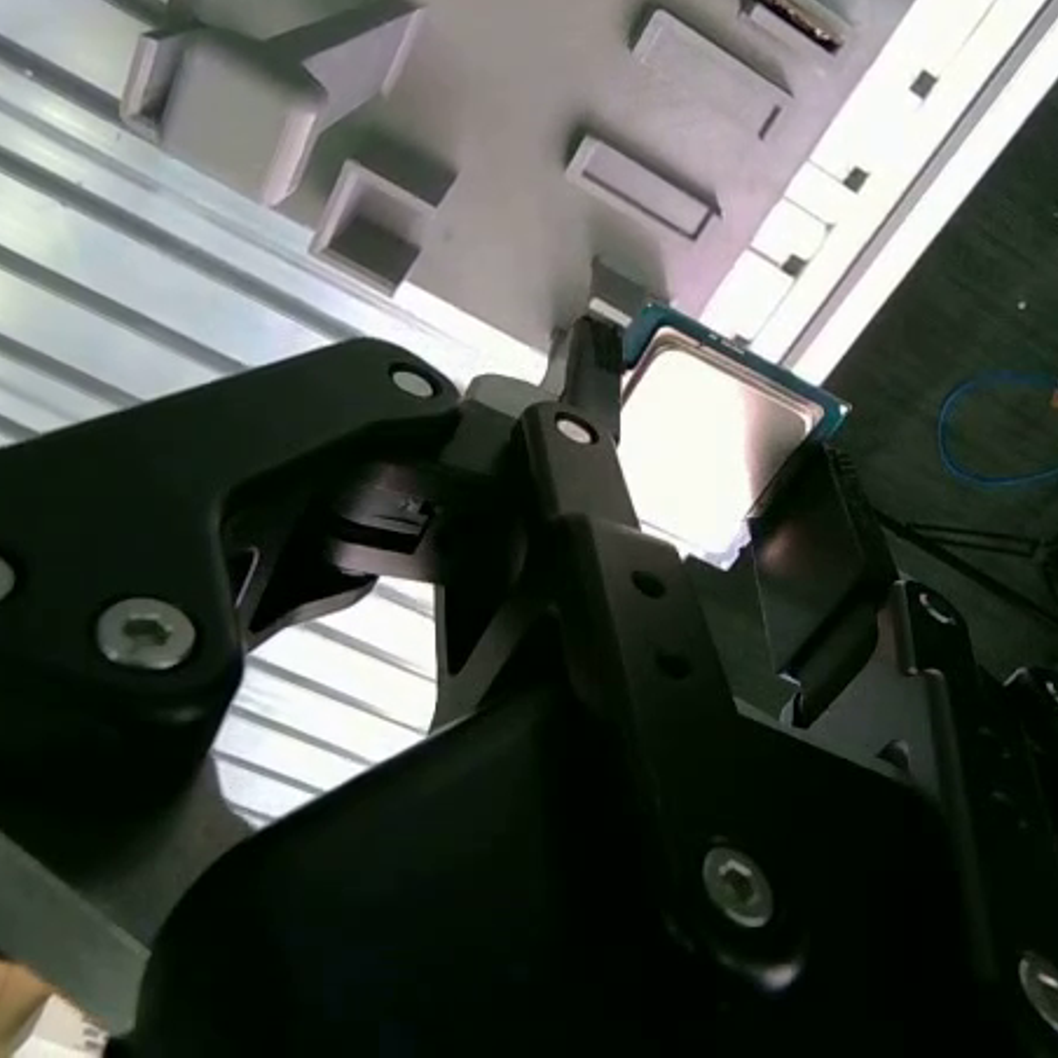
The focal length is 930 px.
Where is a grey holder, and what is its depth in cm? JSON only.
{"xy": [232, 104], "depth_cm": 20.0}
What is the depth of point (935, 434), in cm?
137.5
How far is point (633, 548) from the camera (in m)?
0.093
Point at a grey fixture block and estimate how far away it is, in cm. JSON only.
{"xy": [679, 52], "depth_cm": 31.2}
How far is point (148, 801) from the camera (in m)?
0.067
